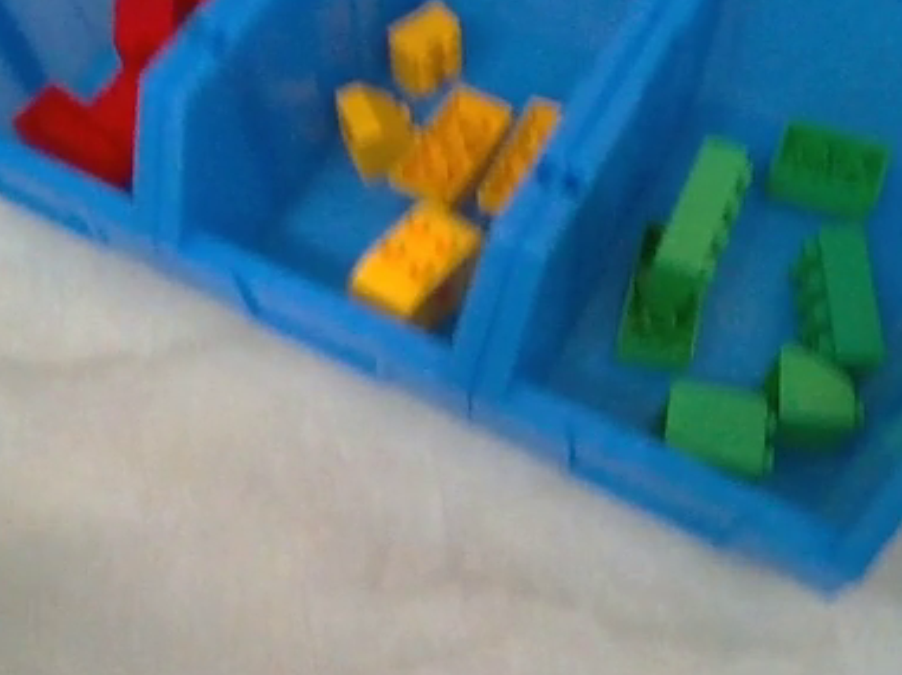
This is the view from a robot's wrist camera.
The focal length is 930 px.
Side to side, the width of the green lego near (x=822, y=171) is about 1.9 inches.
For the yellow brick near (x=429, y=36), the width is 1.4 inches.
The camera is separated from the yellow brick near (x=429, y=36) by 18.2 inches.
